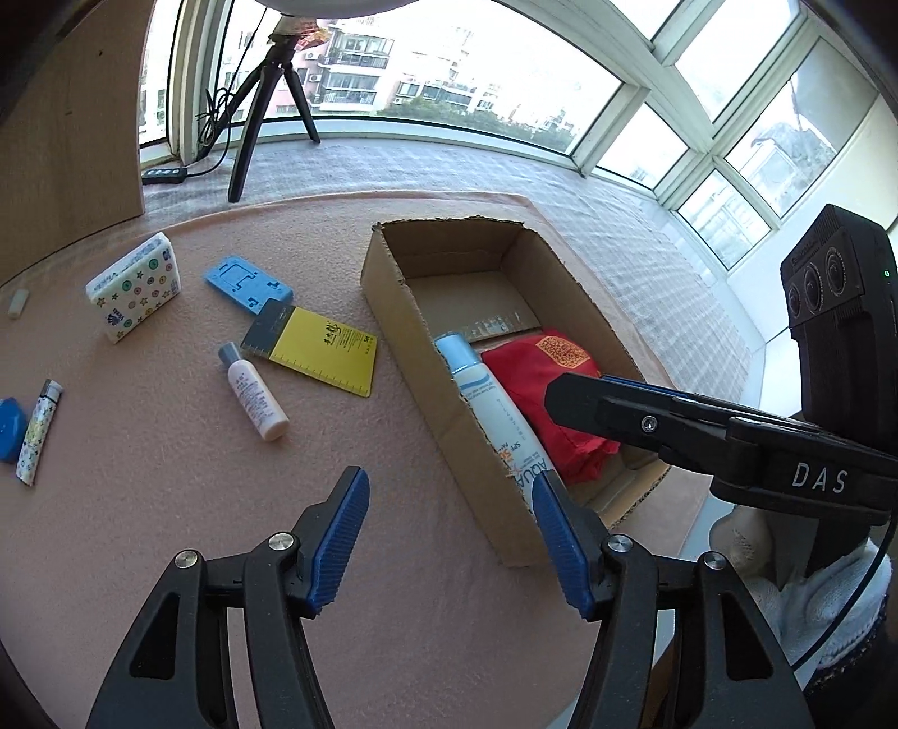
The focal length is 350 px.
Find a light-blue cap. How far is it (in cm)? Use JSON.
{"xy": [459, 355], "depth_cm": 23.8}
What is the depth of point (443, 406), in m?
0.21
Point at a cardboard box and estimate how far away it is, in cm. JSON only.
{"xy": [484, 279], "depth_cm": 33.5}
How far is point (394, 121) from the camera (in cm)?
46.5
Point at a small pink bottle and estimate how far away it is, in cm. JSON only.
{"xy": [251, 391], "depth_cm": 18.4}
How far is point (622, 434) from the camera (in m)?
0.10
